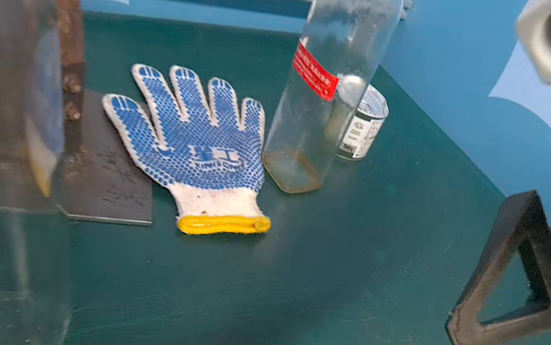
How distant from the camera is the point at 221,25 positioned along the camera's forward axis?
0.588 meters

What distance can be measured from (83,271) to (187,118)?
0.561ft

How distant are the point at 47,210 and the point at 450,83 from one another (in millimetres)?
630

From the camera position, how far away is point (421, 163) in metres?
0.535

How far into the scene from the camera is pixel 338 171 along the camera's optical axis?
1.500ft

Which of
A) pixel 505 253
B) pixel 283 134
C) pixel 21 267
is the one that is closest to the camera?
pixel 505 253

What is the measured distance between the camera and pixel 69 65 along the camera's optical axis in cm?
30.4

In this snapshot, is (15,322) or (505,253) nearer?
(505,253)

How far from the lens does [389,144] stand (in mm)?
537

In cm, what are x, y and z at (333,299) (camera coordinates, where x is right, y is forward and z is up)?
(5.0, 33.1, -10.1)

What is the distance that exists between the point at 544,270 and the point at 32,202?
210mm

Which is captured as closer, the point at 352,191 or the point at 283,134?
the point at 283,134

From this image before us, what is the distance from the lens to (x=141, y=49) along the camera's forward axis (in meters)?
0.487

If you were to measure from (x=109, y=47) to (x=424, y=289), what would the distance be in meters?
0.378

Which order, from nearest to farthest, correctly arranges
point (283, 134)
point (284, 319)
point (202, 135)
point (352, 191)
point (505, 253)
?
point (505, 253) → point (284, 319) → point (283, 134) → point (202, 135) → point (352, 191)

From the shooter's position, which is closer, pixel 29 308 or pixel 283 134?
pixel 29 308

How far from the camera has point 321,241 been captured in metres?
0.374

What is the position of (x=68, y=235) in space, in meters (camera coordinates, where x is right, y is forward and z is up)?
(-0.131, 0.310, -0.043)

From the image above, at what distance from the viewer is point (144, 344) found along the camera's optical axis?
26.8 centimetres

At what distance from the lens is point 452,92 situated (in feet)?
2.182

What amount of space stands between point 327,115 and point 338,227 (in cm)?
10.3

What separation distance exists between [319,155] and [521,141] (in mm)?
395

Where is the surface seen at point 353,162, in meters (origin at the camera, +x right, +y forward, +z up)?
(0.095, 0.480, 0.010)
